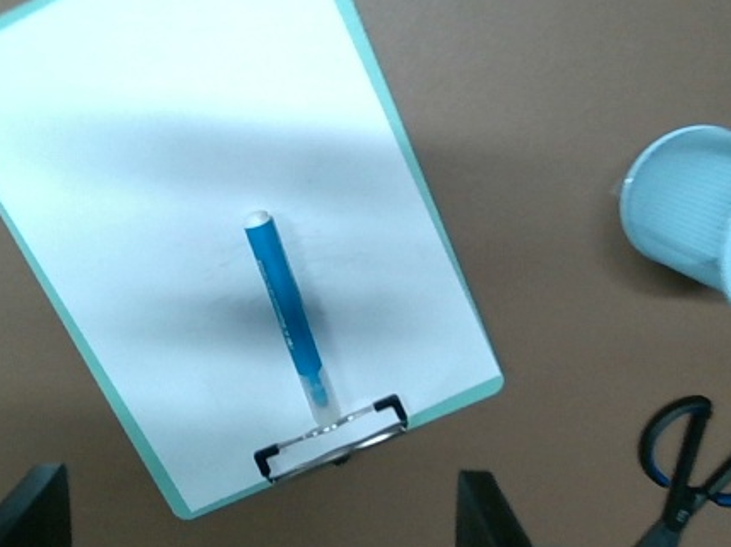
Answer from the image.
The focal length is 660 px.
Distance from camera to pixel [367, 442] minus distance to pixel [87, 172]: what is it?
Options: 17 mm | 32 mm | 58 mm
58 mm
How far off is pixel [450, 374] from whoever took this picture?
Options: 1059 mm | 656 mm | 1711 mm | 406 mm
406 mm
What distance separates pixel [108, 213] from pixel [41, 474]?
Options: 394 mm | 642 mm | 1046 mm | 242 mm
242 mm
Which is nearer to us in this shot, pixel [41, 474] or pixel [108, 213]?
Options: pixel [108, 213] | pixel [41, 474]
pixel [41, 474]
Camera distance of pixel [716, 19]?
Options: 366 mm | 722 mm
366 mm
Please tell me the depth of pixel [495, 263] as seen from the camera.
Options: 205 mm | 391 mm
391 mm
